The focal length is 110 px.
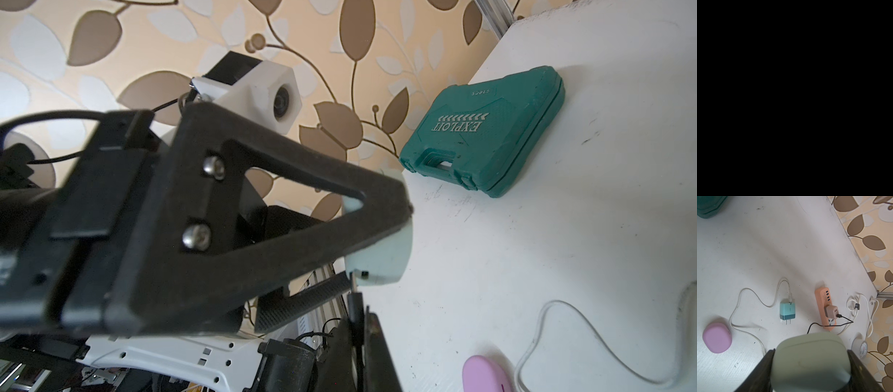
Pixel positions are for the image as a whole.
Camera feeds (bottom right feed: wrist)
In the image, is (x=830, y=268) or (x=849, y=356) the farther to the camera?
(x=830, y=268)

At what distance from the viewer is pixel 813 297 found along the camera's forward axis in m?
0.40

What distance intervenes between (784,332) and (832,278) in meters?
0.28

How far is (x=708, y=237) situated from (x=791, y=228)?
8.14 inches

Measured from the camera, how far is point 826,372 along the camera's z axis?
0.07m

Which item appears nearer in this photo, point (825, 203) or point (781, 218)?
point (781, 218)

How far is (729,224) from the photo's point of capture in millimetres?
268

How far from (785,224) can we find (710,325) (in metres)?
0.30

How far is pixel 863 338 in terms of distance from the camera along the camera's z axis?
617 millimetres

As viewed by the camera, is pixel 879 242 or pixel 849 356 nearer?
pixel 849 356

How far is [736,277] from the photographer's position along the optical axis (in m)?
0.28

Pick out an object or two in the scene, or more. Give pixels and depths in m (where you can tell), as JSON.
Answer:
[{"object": "orange power strip", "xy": [824, 304], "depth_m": 0.387}, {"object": "pale green bluetooth headset case", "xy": [809, 348], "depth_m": 0.078}, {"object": "beige adapter", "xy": [831, 311], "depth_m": 0.358}, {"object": "unplugged teal charger", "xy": [787, 311], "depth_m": 0.318}, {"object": "black cable", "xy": [852, 322]}]

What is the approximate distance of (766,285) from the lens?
0.31 metres

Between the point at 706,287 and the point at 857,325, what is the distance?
0.64m

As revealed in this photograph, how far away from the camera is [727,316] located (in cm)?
27.2

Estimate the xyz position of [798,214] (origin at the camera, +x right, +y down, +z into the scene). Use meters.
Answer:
(0.014, -0.243, 0.356)

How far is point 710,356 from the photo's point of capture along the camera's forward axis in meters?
0.26

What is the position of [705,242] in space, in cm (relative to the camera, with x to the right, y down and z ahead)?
(-17.7, -9.7, 24.9)
